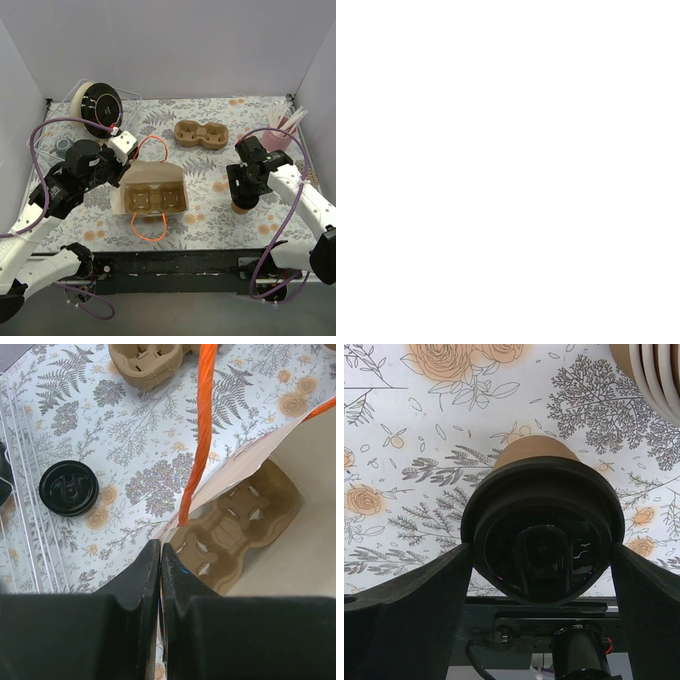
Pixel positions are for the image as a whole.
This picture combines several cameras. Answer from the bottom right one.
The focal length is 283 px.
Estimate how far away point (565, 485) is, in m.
0.127
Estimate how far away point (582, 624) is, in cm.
32.9
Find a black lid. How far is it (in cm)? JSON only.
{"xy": [543, 518], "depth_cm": 12.9}
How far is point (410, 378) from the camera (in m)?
0.191
